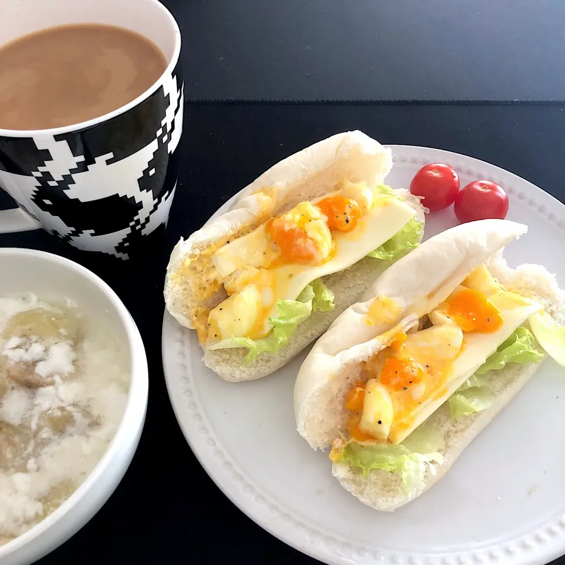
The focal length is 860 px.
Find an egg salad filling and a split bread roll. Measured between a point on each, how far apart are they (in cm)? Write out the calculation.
Egg salad filling: at (434, 376), depth ≈ 36.3 cm
Split bread roll: at (252, 218), depth ≈ 39.9 cm
Offset across the image ≈ 10.4 cm
Depth offset = 39.9 − 36.3 = 3.6 cm
Straight-line distance = √(offset across the image² + depth offset²) = √(10.4² + 3.6²) = 11.0 cm
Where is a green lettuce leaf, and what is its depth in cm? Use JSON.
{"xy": [285, 321], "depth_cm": 37.4}
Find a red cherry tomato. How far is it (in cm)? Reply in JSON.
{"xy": [481, 202], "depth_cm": 41.0}
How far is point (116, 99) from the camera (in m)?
0.35
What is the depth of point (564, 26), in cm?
51.9
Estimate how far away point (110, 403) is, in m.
0.32
